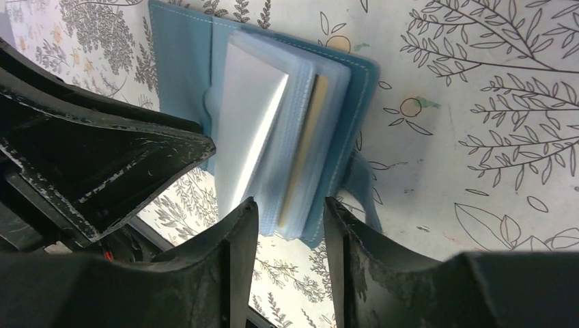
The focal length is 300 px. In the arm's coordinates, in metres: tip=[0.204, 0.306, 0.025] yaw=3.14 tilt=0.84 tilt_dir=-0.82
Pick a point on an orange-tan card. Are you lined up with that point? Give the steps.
Orange-tan card: at (304, 140)
Going straight down, the gripper lands at: (294, 201)
Gap right in the picture ≈ 0.008 m
Gap up in the picture ≈ 0.033 m
Picture right, in the arm's axes = (cos(yaw), sin(yaw)) = (cos(3.14), sin(3.14)) = (-1.000, 0.002)
Picture up, in the arm's axes = (-sin(yaw), cos(yaw)) = (-0.002, -1.000)
Move = gap right × picture right + gap up × picture up = 0.008 × (-1.000, 0.002) + 0.033 × (-0.002, -1.000) = (-0.008, -0.033) m
Target = tip + move = (0.204, 0.306) + (-0.008, -0.033) = (0.196, 0.273) m
Length of the move = √((-0.008)² + (-0.033)²) = 0.034 m
Lined up (within 0.02 m)? 0.034 ≥ 0.02, so no
